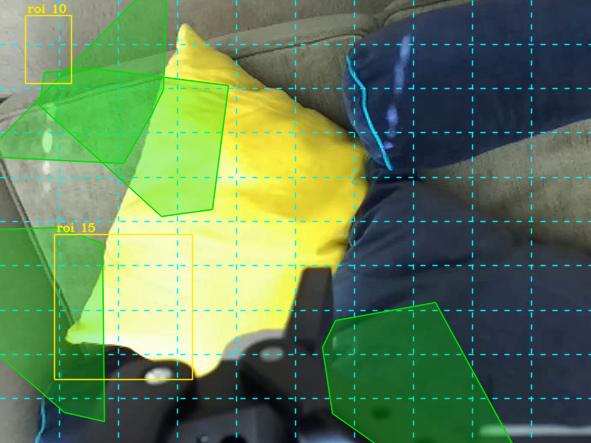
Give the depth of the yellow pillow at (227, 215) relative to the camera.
Roughly 0.76 metres from the viewpoint.
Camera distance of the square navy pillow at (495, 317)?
Maybe 0.65 metres.
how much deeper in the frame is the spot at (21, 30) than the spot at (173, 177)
by 0.62 metres
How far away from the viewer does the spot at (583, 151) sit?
Estimated at 0.79 metres.
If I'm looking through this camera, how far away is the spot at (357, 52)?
Maybe 0.71 metres.
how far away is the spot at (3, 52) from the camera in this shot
Looks like 1.43 metres.
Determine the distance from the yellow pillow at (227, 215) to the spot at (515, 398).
I get 0.38 metres.
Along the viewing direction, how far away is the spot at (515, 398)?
Close to 0.62 metres.
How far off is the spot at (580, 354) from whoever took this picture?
Around 0.65 metres.
